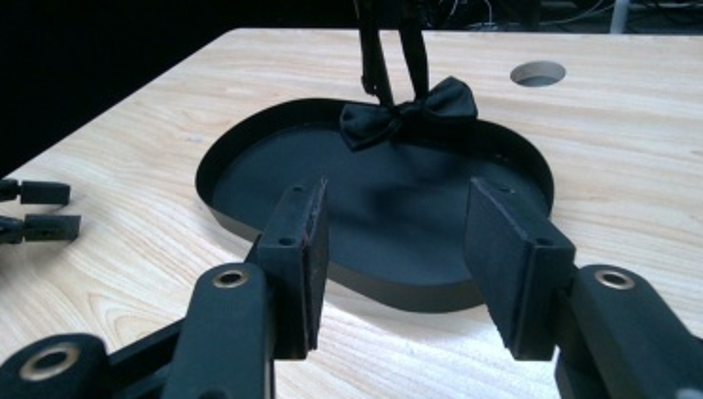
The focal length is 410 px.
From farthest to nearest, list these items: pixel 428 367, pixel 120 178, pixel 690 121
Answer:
pixel 120 178 → pixel 690 121 → pixel 428 367

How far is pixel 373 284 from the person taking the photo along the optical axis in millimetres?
239

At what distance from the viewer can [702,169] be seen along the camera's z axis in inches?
10.21

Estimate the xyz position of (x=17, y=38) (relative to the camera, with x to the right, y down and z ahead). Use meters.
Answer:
(-0.781, -0.377, 0.979)

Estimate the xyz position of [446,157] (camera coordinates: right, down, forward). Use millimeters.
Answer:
(77, -33, 328)

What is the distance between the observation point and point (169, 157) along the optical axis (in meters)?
0.455

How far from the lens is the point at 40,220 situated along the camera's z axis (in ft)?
1.194

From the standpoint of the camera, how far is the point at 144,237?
36.5 centimetres

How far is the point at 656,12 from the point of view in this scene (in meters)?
1.586

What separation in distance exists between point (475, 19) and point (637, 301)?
6.665 ft

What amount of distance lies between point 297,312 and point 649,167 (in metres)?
0.294

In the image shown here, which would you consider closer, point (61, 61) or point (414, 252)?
point (414, 252)

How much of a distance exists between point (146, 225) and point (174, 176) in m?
0.067

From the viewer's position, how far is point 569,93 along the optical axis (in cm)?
35.2

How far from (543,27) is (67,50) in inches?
67.32

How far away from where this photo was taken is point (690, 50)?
35.1cm

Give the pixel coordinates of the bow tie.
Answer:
(409, 116)

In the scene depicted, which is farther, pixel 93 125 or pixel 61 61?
pixel 61 61
